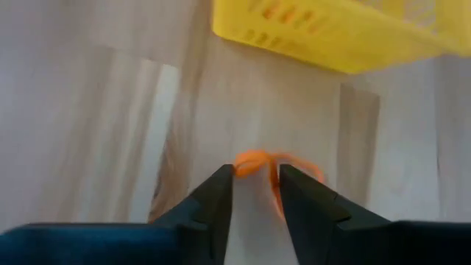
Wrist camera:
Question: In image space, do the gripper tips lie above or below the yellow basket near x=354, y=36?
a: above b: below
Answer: b: below

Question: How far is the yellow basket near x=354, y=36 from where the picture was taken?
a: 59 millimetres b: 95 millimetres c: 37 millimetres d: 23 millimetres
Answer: b: 95 millimetres

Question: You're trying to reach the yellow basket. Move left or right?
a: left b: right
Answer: b: right

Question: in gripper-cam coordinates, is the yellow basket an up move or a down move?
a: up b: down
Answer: a: up

